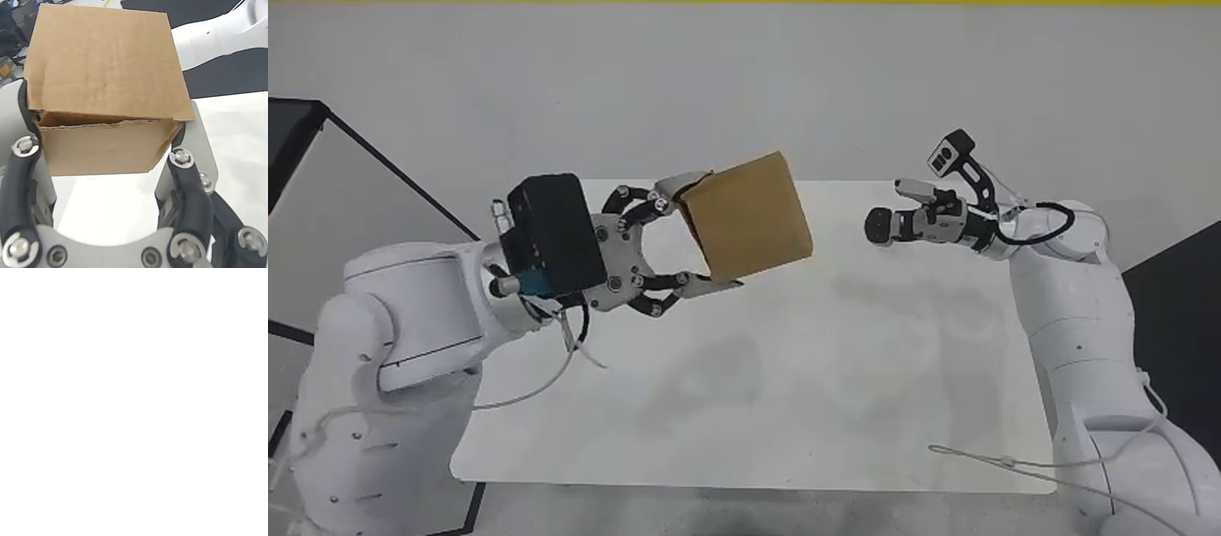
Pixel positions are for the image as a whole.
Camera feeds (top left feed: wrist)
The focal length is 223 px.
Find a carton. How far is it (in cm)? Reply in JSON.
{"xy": [104, 73], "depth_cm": 11.1}
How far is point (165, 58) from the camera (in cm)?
12.0
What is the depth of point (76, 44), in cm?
12.0
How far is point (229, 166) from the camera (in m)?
0.555
